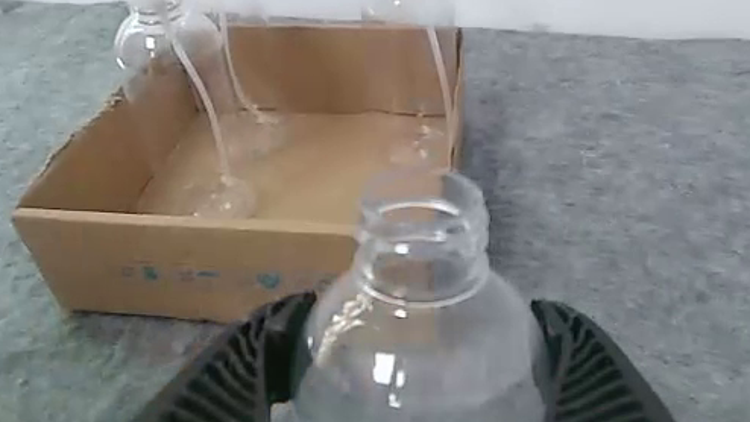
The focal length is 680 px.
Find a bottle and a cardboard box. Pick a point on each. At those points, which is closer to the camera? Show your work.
Bottle: pixel (418, 399), depth ≈ 10.9 cm
Cardboard box: pixel (346, 82), depth ≈ 37.2 cm
Depths: 10.9 < 37.2
Answer: bottle
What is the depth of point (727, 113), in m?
0.376
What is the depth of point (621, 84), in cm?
40.5
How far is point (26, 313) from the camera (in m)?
0.280
